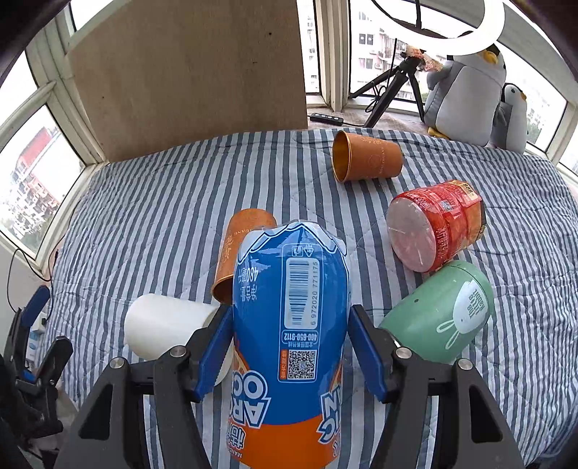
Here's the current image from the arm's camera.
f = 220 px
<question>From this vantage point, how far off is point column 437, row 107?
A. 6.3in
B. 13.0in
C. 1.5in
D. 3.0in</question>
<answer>B</answer>
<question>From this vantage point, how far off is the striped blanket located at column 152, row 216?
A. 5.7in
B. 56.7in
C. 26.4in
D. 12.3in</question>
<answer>D</answer>
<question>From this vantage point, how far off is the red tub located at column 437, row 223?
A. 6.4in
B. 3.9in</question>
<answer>A</answer>
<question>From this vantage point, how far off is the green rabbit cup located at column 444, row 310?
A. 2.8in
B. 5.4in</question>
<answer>B</answer>
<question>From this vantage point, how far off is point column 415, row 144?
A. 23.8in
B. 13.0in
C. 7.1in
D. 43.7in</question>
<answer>B</answer>
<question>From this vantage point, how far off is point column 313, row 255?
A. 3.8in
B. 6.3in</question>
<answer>A</answer>
